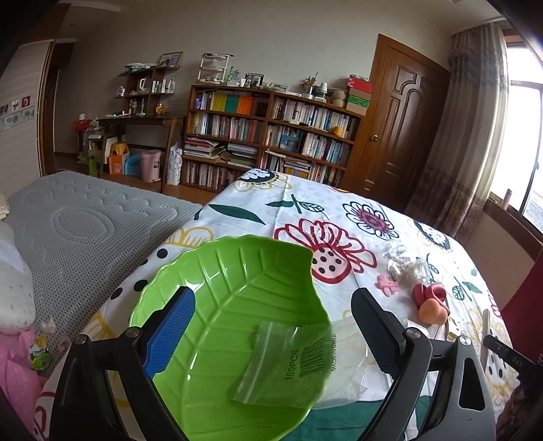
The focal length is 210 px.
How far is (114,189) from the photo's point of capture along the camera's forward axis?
979 mm

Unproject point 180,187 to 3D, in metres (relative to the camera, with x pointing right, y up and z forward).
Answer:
(-0.961, 0.443, 2.004)

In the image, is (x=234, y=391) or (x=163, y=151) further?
(x=163, y=151)

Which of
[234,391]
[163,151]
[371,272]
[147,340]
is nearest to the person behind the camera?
[147,340]

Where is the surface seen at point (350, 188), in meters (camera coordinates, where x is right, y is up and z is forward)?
(0.795, 0.423, 2.005)

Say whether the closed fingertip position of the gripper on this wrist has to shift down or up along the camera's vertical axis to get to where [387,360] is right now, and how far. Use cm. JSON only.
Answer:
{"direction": "down", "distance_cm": 1.9}

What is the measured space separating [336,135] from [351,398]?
6.012 feet

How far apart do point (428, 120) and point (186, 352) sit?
8.124 ft

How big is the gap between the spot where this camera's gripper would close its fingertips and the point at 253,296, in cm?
11.1

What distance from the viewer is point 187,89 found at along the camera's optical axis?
172.8 centimetres

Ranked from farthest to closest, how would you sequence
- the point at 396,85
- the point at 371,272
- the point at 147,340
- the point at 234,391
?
the point at 396,85
the point at 371,272
the point at 234,391
the point at 147,340

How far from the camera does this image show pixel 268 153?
182.4 cm

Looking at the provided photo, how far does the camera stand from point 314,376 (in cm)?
13.2

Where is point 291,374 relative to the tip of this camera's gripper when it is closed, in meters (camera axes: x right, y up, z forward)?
(0.016, -0.085, 0.013)

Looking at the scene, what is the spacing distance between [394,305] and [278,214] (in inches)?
10.25

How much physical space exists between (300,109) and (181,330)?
1903 millimetres

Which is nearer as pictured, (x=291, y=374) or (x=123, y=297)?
(x=291, y=374)

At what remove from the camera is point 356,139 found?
158.5 cm

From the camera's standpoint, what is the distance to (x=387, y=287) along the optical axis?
0.944 feet

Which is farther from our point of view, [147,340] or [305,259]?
[305,259]

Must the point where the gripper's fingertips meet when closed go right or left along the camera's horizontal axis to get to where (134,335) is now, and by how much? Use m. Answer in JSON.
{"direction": "left", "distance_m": 0.056}

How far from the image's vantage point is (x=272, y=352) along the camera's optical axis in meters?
0.17

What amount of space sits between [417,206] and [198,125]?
228.9 centimetres

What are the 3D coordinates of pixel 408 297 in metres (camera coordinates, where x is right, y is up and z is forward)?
(0.224, -0.111, 0.277)

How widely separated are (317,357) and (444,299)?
0.918 ft

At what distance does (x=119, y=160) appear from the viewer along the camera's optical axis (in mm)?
1946

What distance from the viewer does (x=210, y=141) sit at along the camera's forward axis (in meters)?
1.84
